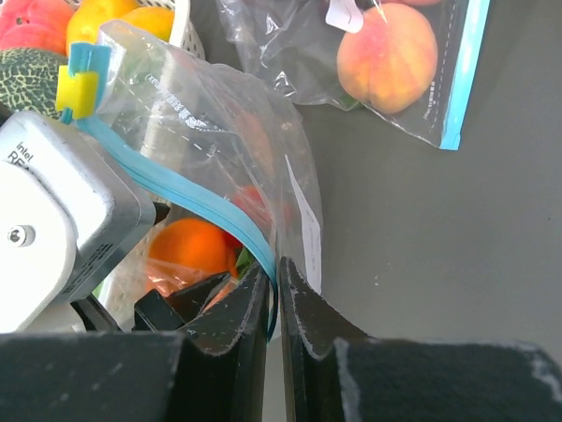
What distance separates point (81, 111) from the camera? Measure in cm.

11.1 cm

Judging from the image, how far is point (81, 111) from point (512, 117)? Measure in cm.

30.2 cm

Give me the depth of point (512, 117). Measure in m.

0.285 m

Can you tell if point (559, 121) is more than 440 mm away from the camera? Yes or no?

no

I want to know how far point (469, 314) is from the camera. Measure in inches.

10.8 in

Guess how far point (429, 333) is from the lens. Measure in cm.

28.0 cm

